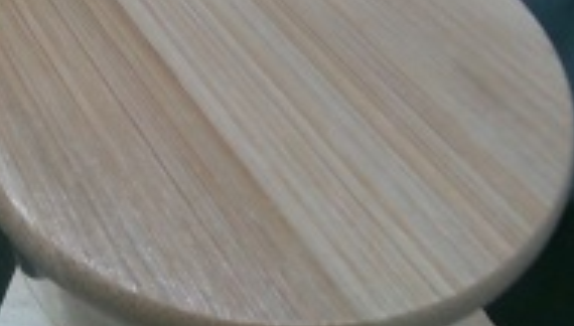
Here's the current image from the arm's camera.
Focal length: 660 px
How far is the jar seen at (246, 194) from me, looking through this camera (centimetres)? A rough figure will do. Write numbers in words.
six centimetres

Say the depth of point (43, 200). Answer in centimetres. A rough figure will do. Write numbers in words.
six centimetres

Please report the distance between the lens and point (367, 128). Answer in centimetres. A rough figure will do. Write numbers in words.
seven centimetres

